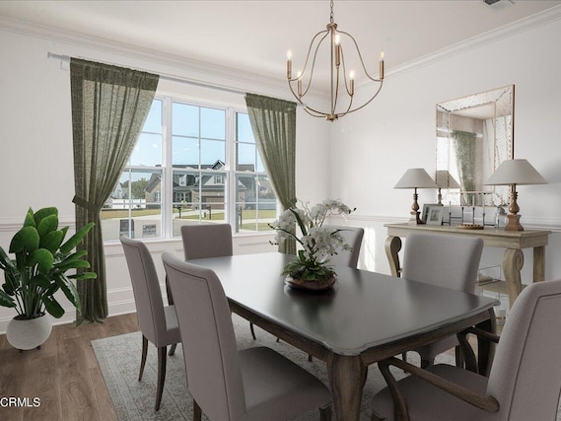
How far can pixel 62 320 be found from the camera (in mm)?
3435

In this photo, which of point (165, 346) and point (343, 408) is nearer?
point (343, 408)

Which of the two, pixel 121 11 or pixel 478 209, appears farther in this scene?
pixel 478 209

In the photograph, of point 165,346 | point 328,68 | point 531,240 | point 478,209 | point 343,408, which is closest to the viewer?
point 343,408

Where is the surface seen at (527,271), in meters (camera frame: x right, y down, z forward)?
(2.28, 0.56, 3.43)

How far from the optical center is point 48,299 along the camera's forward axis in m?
2.65

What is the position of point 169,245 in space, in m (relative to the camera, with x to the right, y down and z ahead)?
(-1.28, 0.41, 4.11)

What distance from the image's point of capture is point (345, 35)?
356cm

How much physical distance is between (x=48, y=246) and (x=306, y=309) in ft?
7.02

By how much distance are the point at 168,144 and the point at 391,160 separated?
275 centimetres

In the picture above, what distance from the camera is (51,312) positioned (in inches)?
101

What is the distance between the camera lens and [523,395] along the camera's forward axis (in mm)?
1163

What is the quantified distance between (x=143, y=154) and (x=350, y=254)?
2.60 m

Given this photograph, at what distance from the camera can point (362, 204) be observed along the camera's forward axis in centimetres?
501

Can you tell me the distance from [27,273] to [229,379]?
2200 mm

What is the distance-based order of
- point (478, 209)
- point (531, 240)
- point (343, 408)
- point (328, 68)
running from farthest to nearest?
point (328, 68)
point (478, 209)
point (531, 240)
point (343, 408)

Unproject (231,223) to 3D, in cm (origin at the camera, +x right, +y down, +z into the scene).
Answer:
(-64, 17, 466)

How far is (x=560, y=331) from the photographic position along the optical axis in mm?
1194

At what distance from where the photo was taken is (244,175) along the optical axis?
189 inches

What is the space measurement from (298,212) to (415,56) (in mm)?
3131

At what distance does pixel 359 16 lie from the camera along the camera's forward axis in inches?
126

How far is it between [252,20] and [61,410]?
326 cm

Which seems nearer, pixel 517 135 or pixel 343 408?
pixel 343 408
